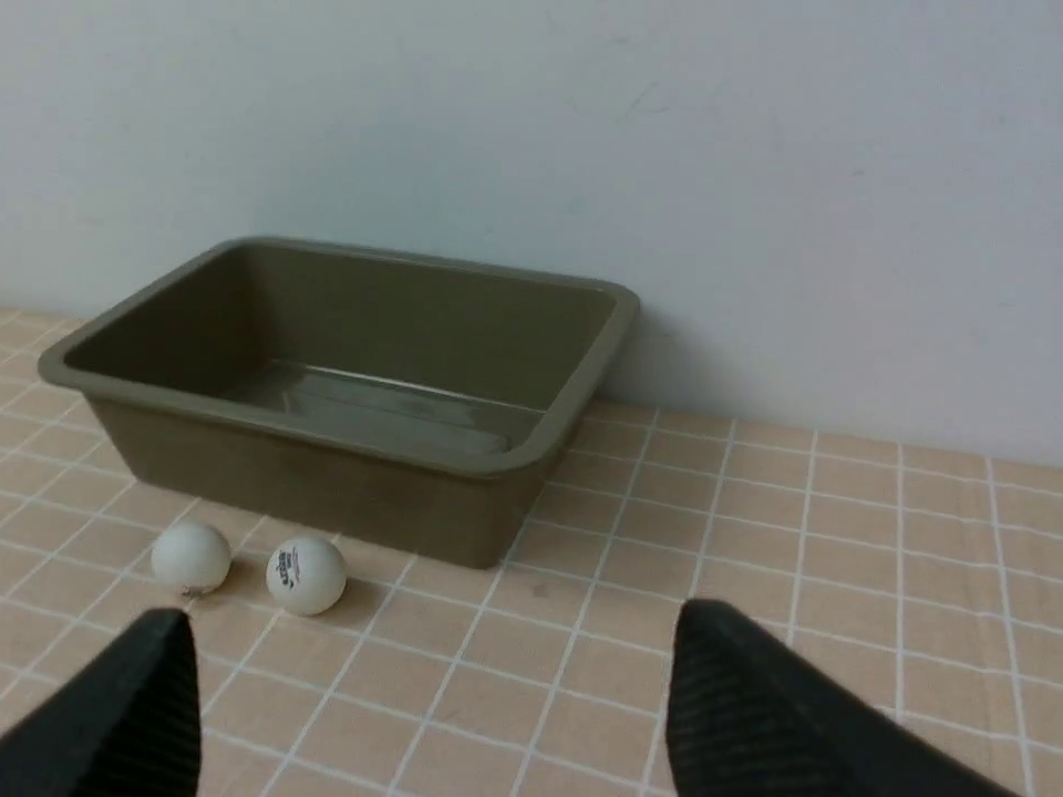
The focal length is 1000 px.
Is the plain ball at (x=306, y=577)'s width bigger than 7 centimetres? no
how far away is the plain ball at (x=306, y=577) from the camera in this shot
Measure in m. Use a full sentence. The distance from the camera to the plain ball at (x=306, y=577) is 0.489 metres.
